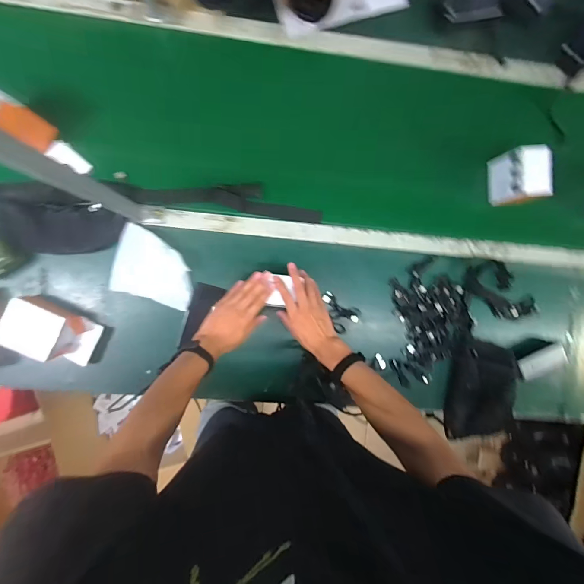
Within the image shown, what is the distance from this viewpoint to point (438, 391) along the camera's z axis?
817 mm

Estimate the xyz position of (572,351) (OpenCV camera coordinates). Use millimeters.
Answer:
(708, 150, 849)

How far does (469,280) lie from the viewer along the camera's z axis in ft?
2.64

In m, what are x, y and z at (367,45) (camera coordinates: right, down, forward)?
(0.209, -0.682, 0.931)

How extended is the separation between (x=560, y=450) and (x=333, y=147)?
1.28 meters

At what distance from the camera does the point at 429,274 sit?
0.80 meters

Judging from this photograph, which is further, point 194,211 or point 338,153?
point 338,153

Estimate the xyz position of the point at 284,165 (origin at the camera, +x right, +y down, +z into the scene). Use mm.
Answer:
(-29, -462, 1229)

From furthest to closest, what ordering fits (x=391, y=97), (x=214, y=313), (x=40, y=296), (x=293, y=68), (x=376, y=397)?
(x=293, y=68) > (x=391, y=97) > (x=40, y=296) > (x=214, y=313) > (x=376, y=397)

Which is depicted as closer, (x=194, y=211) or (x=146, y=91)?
(x=194, y=211)

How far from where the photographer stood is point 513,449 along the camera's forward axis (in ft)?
4.19

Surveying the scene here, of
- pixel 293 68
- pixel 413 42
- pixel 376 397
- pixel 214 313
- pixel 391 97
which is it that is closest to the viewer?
pixel 376 397

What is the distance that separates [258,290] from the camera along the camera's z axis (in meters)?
0.67

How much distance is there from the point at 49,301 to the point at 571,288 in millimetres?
1208

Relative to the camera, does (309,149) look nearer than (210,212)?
No

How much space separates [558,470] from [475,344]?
783 mm

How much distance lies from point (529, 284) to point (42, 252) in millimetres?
1115

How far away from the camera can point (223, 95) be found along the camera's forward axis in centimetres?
113.2

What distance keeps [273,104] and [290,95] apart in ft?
0.21

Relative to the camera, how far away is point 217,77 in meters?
1.10

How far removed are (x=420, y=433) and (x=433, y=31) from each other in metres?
0.93

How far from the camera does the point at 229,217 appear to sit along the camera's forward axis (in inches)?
30.67

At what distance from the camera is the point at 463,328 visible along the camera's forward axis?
0.79 metres
